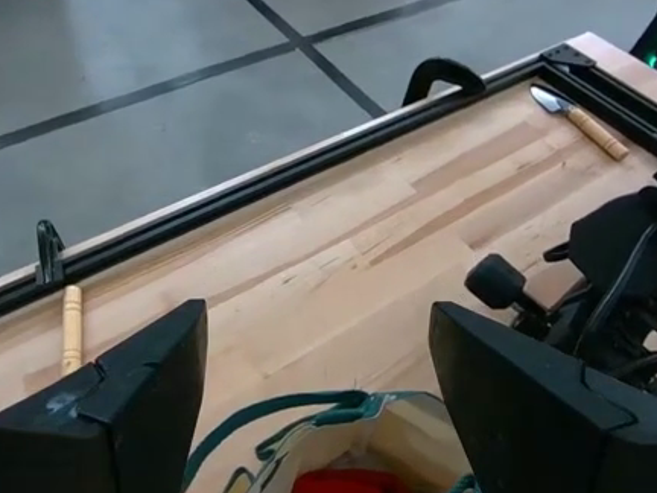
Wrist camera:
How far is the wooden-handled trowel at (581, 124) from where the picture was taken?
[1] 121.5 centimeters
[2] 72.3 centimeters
[2]
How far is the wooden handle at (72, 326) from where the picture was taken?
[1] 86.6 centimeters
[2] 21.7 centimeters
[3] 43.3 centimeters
[3]
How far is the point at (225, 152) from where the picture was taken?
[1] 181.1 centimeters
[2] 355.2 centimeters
[1]
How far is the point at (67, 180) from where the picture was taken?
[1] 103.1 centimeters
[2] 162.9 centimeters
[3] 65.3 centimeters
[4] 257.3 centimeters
[2]
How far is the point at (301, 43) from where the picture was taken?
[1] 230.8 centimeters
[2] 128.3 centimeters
[1]
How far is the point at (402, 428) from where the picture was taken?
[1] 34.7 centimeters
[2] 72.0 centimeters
[1]
